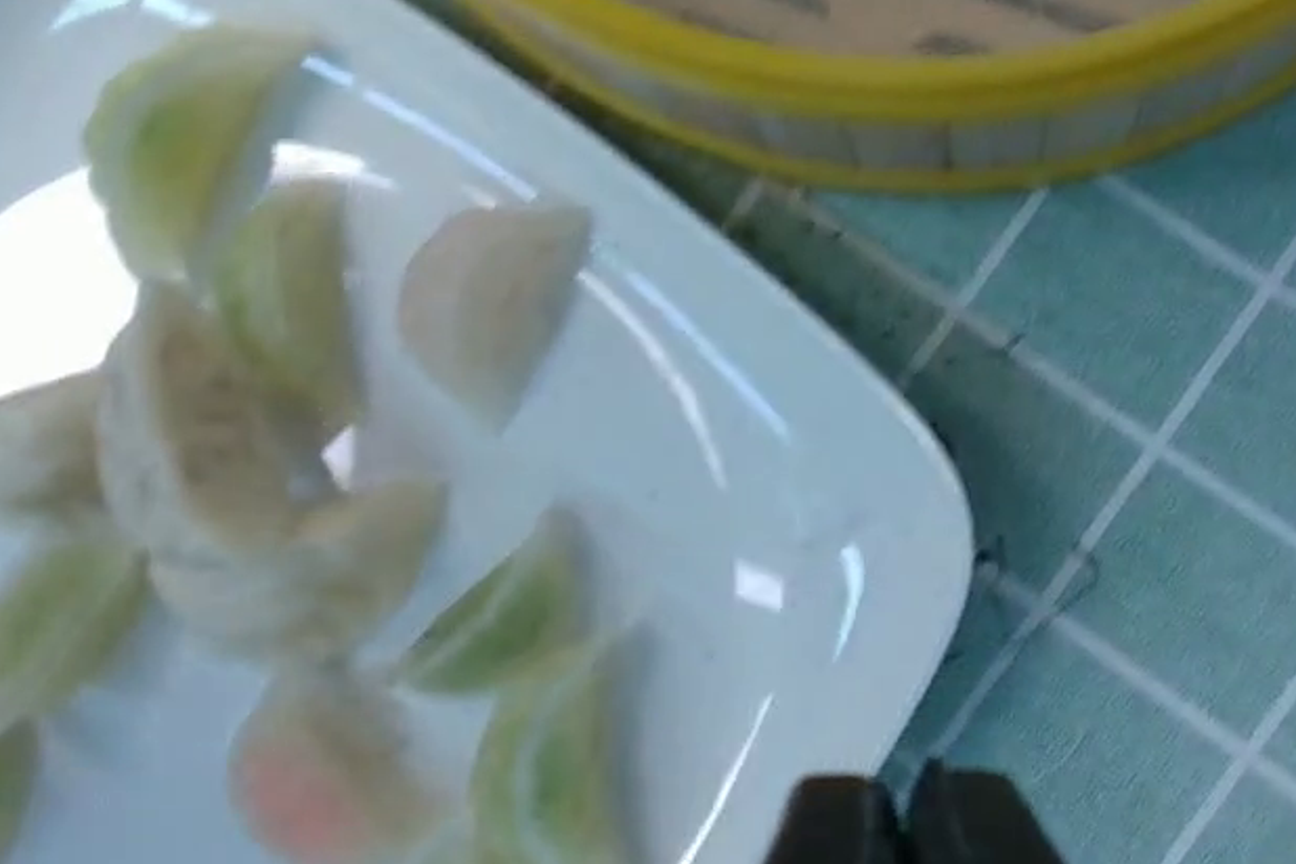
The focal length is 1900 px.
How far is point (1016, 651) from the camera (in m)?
0.372
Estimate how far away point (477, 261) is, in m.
0.371
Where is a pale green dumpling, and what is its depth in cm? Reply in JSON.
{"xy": [177, 114], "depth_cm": 37.5}
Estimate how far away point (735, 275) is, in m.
0.365
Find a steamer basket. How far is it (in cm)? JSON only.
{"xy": [737, 78], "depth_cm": 31.8}
